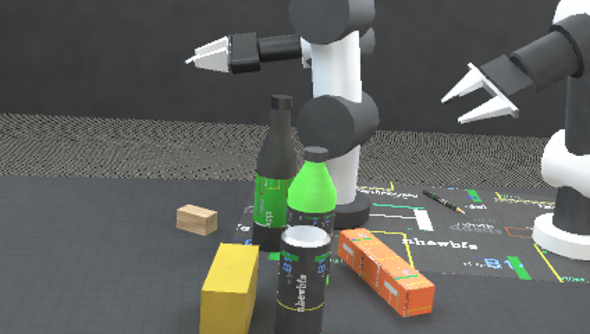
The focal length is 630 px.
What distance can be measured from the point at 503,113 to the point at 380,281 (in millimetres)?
275

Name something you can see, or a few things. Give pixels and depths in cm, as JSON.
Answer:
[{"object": "block", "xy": [228, 298], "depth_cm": 68.2}, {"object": "can", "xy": [301, 288], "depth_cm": 67.4}, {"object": "bottle", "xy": [274, 177], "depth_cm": 91.3}]

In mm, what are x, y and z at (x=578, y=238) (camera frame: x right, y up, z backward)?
(461, -118, -980)

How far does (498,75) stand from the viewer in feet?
2.537

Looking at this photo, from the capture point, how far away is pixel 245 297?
0.681m

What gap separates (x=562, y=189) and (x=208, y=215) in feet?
1.901

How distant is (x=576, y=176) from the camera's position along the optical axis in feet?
3.160

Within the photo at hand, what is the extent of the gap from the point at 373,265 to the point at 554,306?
256mm

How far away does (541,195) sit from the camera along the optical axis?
4.247 feet

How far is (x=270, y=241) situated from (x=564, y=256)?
1.569 feet

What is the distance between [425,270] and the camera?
91.7 cm

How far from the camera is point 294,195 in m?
0.810

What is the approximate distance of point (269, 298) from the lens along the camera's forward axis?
0.817 m

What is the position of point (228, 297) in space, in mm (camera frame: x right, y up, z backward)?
(-68, -138, -682)

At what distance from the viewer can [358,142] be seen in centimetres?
102.3
